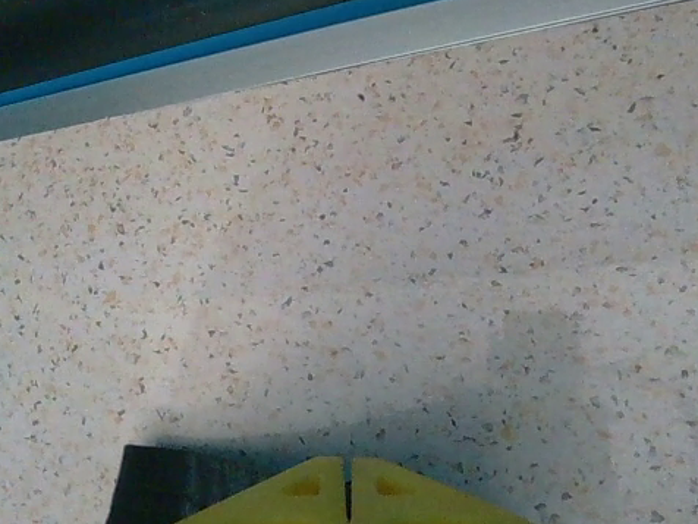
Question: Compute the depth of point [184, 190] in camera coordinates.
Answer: 8.9 inches

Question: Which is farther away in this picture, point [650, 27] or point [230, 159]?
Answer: point [230, 159]

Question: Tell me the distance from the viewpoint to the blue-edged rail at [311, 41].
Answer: 8.9 inches

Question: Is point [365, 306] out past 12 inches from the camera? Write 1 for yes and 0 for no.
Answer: 0

